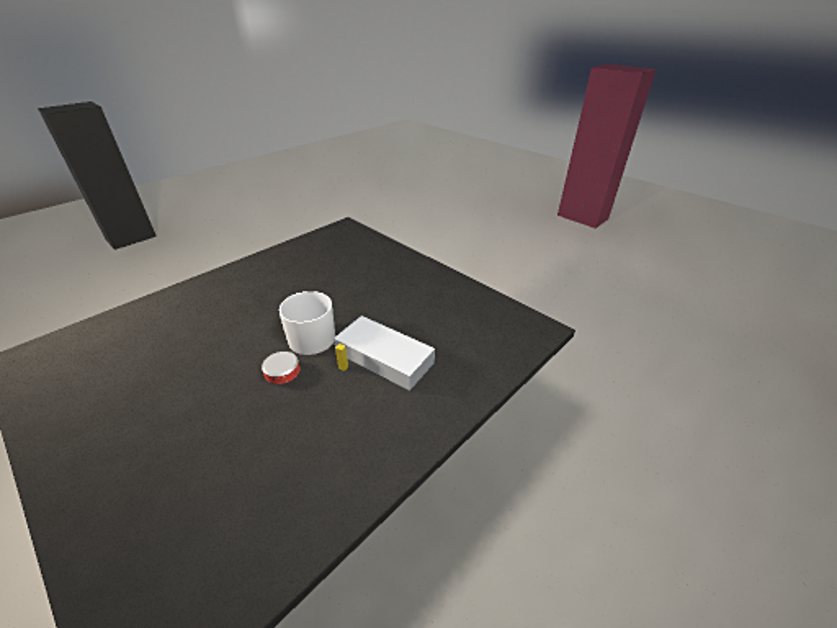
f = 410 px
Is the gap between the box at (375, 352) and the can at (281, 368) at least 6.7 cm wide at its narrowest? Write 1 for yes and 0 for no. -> 1
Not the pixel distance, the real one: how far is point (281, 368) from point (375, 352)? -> 22.5 cm
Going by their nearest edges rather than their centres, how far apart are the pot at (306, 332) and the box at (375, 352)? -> 2.7 cm
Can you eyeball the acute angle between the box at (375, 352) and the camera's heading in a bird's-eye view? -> 57°
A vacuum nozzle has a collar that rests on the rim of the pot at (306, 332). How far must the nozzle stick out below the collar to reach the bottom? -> 10.3 cm
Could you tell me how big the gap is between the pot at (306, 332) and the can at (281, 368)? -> 2.9 cm
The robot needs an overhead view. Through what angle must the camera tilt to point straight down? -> 52°
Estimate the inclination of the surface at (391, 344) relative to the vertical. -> 90°
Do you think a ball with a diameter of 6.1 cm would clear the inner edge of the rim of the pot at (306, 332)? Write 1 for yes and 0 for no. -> 1
